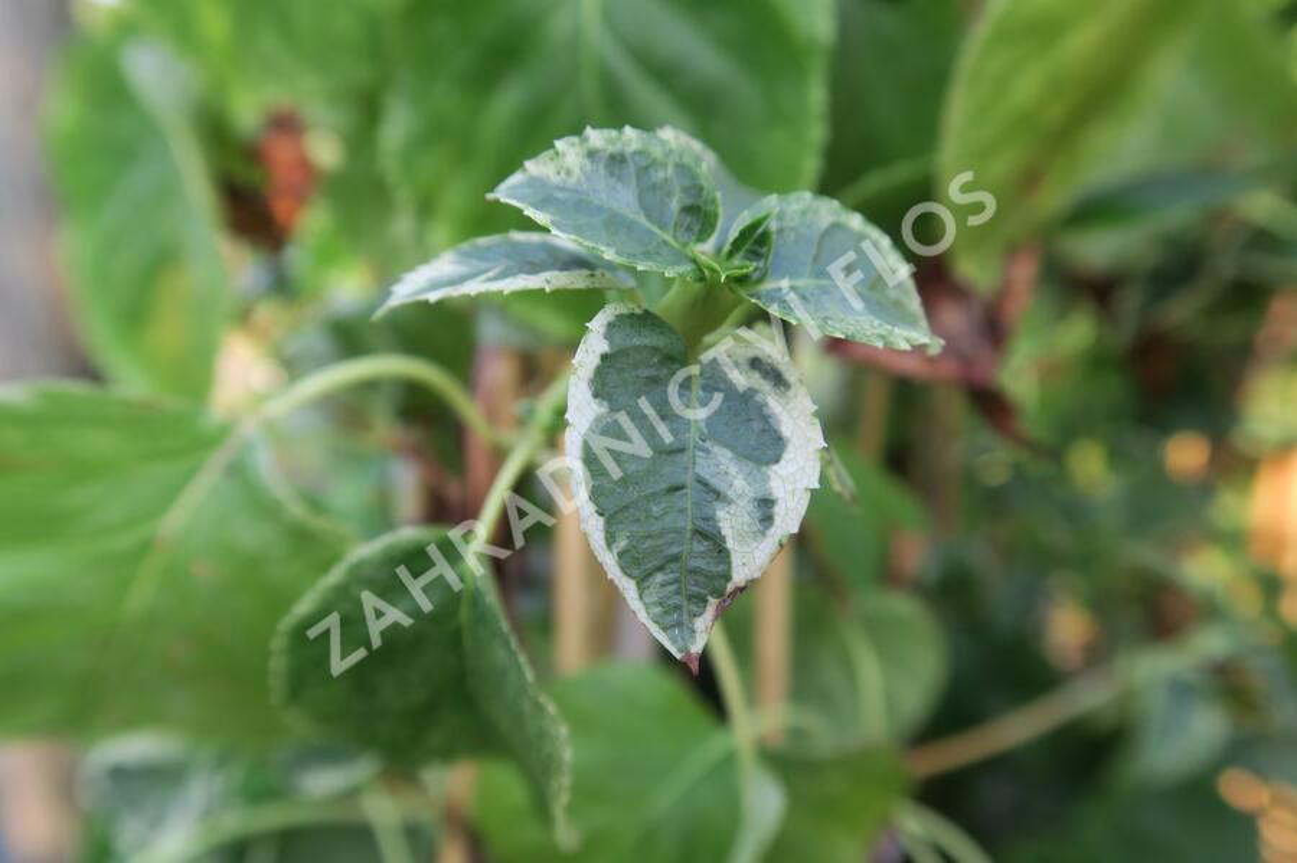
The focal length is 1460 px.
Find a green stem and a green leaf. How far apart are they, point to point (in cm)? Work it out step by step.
Green stem: at (384, 370), depth ≈ 21.0 cm
Green leaf: at (137, 218), depth ≈ 34.7 cm
Gap in the image plane ≈ 9.3 cm
Depth gap = 34.7 − 21.0 = 13.7 cm
Distance = √(gap in the image plane² + depth gap²) = √(9.3² + 13.7²) = 16.6 cm
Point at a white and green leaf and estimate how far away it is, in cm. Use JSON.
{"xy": [688, 466], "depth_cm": 14.7}
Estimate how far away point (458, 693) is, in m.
0.193
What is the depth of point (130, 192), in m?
0.351
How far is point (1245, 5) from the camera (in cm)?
32.9
